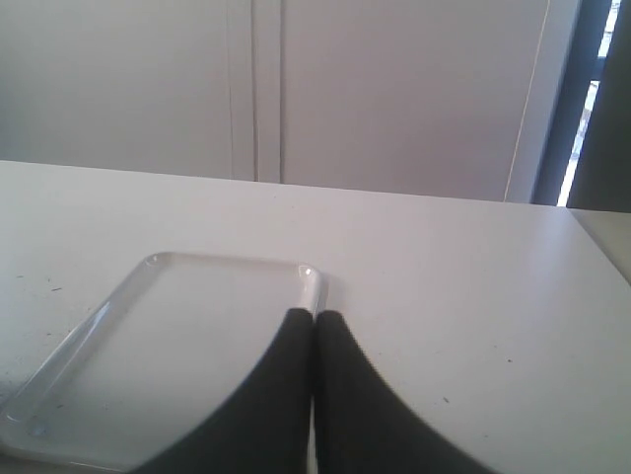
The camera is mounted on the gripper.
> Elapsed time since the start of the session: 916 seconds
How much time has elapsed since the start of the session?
The elapsed time is 916 seconds.
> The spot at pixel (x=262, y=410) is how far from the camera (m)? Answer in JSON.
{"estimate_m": 0.077}
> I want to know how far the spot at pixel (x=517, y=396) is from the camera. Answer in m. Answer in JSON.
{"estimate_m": 0.375}
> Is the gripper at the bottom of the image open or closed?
It appears closed.
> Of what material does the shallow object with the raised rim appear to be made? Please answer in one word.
Plastic
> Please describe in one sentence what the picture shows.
The picture shows an empty, pale tray on the left side of a light-coloured tabletop, with dark gripper fingers in the foreground and a plain pale panelled surface behind.
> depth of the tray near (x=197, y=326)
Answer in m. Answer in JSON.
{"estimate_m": 0.439}
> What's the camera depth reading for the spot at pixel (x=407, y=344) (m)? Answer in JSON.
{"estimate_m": 0.427}
